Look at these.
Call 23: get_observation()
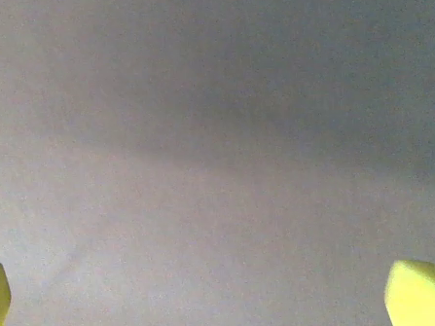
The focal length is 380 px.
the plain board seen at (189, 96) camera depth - 15 cm.
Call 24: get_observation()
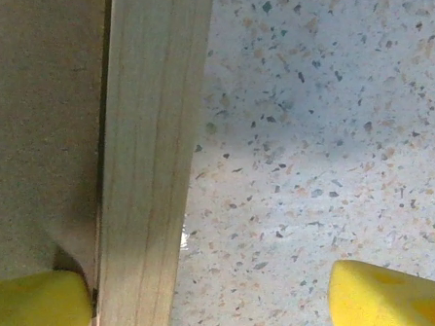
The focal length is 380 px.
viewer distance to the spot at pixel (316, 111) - 11 cm.
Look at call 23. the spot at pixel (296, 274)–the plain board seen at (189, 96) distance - 8 cm.
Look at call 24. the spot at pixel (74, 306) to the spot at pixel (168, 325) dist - 3 cm.
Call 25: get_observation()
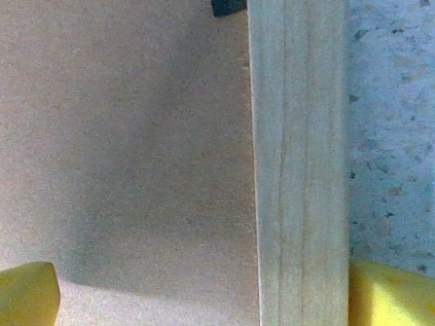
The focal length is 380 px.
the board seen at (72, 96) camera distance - 10 cm.
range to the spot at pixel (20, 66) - 10 cm.
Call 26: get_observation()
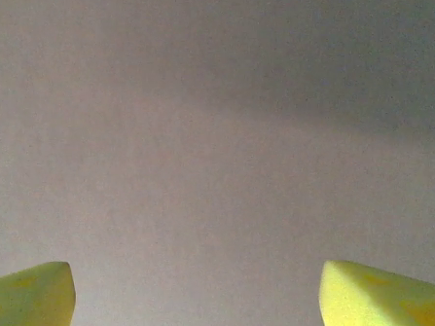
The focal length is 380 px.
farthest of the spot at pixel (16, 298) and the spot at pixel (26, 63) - The spot at pixel (26, 63).
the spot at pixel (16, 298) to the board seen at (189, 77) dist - 15 cm.
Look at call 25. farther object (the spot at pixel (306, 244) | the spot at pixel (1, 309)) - The spot at pixel (306, 244).
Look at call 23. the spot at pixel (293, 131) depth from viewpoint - 15 cm.
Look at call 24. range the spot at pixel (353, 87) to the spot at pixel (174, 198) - 6 cm.
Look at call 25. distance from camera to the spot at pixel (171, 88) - 10 cm.
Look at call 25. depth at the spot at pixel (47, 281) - 9 cm.
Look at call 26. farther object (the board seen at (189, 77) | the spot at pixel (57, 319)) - The board seen at (189, 77).
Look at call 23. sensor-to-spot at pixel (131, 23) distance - 15 cm.
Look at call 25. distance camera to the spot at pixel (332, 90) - 8 cm.
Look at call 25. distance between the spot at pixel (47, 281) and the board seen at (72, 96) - 5 cm.
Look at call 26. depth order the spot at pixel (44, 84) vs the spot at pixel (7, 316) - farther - The spot at pixel (44, 84).
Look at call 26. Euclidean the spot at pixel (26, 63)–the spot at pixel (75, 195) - 8 cm.
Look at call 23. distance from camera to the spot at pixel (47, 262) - 17 cm.
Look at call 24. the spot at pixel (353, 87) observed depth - 11 cm.
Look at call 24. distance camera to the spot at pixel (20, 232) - 9 cm.
